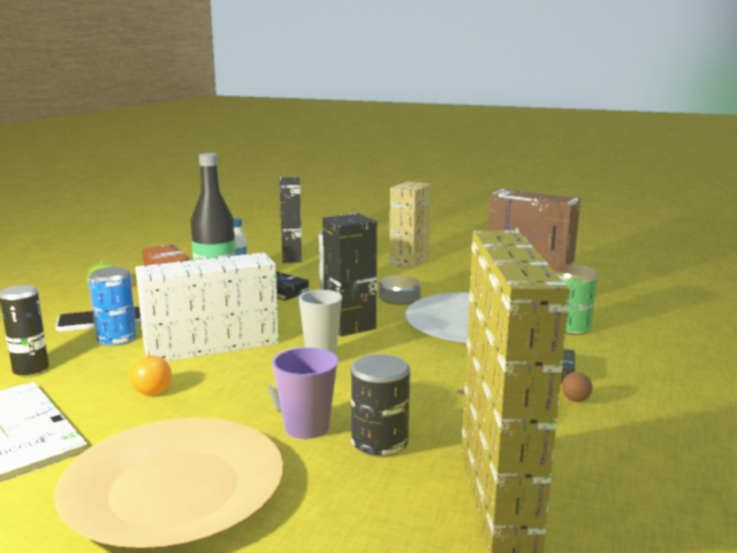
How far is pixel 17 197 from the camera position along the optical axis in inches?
90.04

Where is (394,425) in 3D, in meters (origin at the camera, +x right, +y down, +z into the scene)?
(0.032, 0.183, 0.877)

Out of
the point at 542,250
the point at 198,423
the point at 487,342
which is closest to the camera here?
the point at 487,342

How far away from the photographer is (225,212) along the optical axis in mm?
1252

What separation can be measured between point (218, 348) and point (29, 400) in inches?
11.51

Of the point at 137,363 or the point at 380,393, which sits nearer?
the point at 380,393

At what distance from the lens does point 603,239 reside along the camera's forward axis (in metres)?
1.855

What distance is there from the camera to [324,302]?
1.153 m

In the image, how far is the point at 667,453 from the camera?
90.2cm

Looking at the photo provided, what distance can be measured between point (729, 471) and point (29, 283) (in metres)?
1.331

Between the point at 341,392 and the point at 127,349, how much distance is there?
39.1 cm

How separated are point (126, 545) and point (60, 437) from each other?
10.42 inches

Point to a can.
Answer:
(113, 305)

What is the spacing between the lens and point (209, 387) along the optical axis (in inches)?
41.85

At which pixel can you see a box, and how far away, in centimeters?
[513, 387], 65.4 centimeters

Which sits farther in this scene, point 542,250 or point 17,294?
point 542,250

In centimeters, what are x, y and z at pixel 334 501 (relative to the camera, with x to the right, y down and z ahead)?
(-3.8, 25.4, 80.5)

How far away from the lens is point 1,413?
0.966m

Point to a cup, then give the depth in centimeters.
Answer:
(320, 318), 109.8 centimeters

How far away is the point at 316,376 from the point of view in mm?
889
